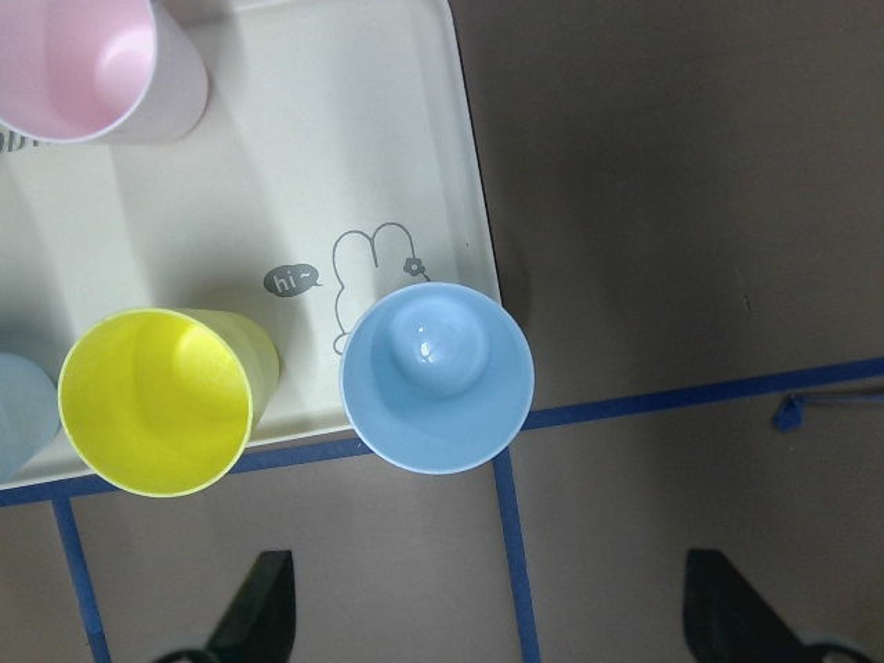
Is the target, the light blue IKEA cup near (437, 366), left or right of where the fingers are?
Left
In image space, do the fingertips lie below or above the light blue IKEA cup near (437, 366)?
Below
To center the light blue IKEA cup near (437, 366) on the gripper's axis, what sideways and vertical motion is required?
Left: 0.7 inches, up: 0.8 inches
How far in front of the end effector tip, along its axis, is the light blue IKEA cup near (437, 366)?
Roughly 7.0 inches
